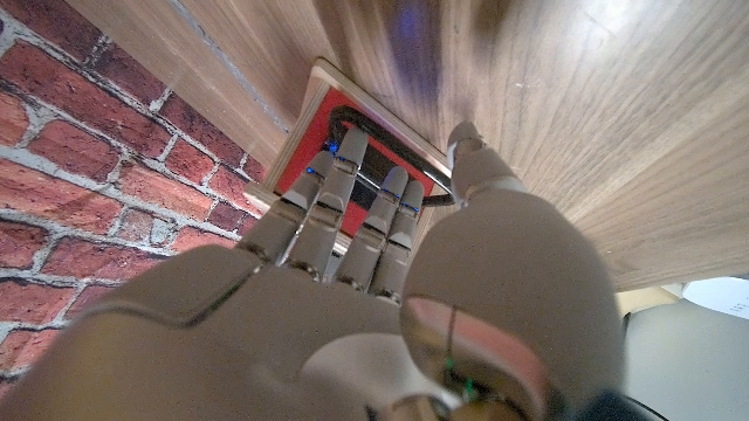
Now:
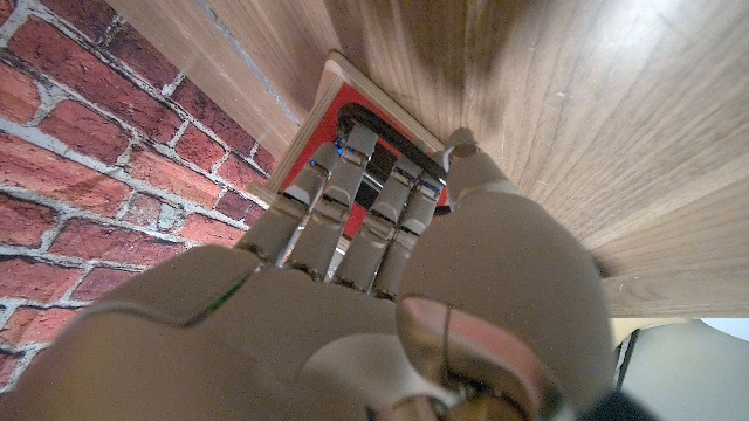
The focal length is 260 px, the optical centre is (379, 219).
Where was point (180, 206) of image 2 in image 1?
[172, 220]
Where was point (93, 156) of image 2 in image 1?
[83, 174]
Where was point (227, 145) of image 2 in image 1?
[217, 157]
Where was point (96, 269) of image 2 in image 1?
[89, 287]
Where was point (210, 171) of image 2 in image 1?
[200, 183]
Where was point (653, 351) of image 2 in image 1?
[645, 334]
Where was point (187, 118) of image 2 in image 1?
[176, 132]
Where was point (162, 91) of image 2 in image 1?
[149, 107]
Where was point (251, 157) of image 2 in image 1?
[240, 167]
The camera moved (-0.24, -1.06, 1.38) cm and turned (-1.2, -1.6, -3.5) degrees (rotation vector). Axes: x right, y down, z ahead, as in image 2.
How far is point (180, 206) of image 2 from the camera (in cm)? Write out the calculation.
Same point in image 1: (172, 220)
Lens distortion: small
Without the rotation = (172, 220) rotated by (1.2, 1.6, 3.5) degrees = (184, 202)
Shift in x = 184 - 180 = 4 px, too small to triangulate
Depth: about 52.4 cm
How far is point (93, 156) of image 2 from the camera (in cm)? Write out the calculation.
Same point in image 1: (83, 174)
Lens distortion: small
Without the rotation = (83, 174) rotated by (1.2, 1.6, 3.5) degrees = (101, 152)
Shift in x = 101 - 93 = 8 px, too small to triangulate
Depth: about 39.2 cm
